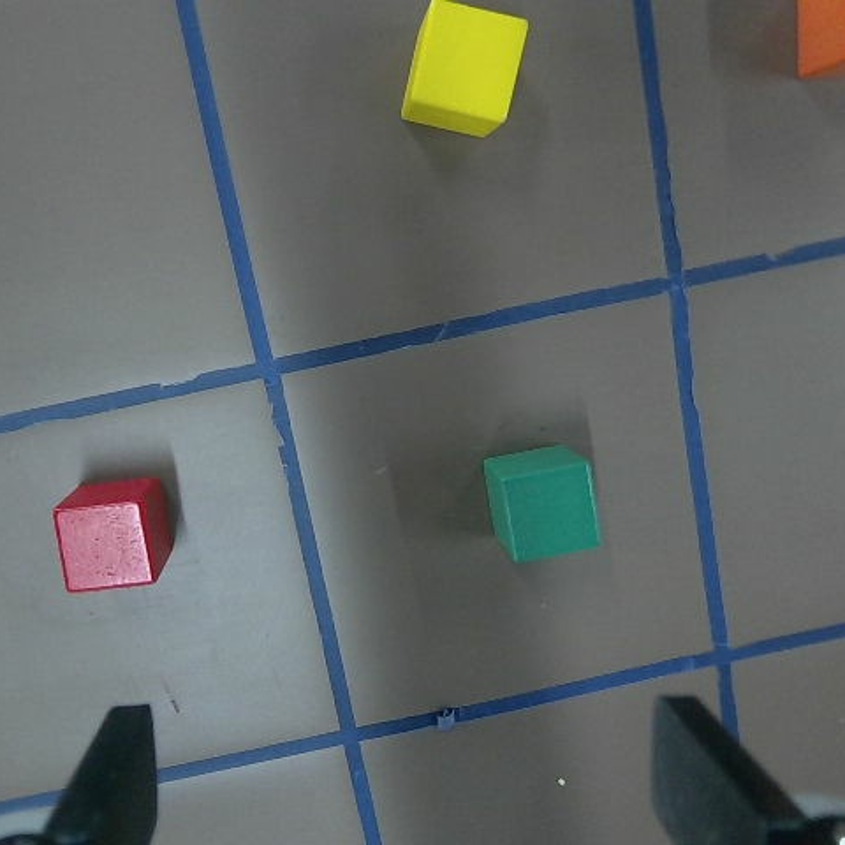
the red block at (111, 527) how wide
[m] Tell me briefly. The real width of the red block at (111, 527) is roughly 0.063m.
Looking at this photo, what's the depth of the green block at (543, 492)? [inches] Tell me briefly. The camera sees the green block at (543, 492) at a depth of 17.6in.
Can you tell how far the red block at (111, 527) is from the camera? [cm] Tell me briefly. Looking through the camera, the red block at (111, 527) is about 44.1cm away.
